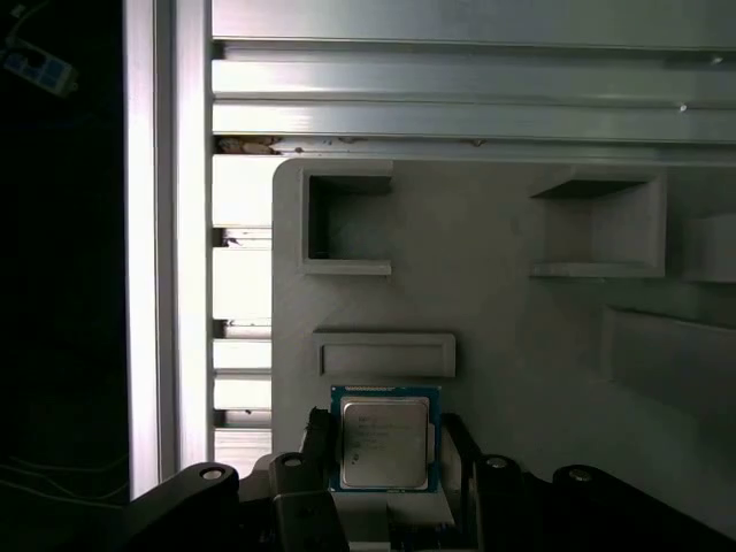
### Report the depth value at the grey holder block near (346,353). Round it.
7 inches

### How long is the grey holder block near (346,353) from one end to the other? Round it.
2 inches

